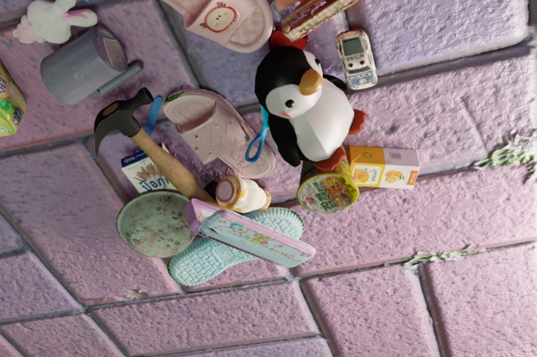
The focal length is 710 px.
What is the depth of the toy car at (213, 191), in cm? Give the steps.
Opposite edges: (204, 189), (235, 189)
True size ≈ 5.6 cm
Apparent size = 235 - 204 = 31 px
Distance from the camera = focal length × true size / apparent size = 710 × 5.6 / 31 = 128.3 cm
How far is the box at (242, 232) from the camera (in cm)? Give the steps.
Opposite edges: (185, 212), (310, 258)
True size ≈ 23.0 cm
Apparent size = √((310 - 185)² + (258 - 212)²) = 133 px
Distance from the camera = focal length × true size / apparent size = 710 × 23.0 / 133 = 122.8 cm
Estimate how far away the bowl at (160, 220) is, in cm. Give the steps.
Opposite edges: (118, 233), (195, 233)
True size ≈ 14.0 cm
Apparent size = 195 - 118 = 77 px
Distance from the camera = focal length × true size / apparent size = 710 × 14.0 / 77 = 129.1 cm
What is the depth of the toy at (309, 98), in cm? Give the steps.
Opposite edges: (267, 54), (334, 154)
True size ≈ 18.0 cm
Apparent size = √((334 - 267)² + (154 - 54)²) = 120 px
Distance from the camera = focal length × true size / apparent size = 710 × 18.0 / 120 = 106.5 cm
